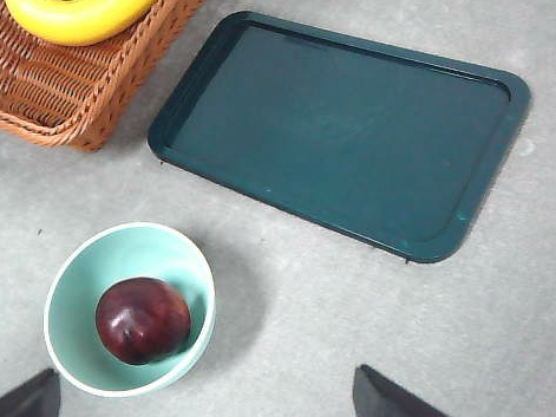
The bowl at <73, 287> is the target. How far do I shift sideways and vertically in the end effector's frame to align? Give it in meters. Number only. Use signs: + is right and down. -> [-0.095, 0.087]
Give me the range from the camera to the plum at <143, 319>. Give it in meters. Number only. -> 0.340
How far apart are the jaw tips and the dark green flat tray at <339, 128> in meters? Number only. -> 0.339
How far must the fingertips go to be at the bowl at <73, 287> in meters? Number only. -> 0.275
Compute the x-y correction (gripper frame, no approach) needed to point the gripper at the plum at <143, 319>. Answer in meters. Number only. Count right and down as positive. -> [-0.041, 0.089]
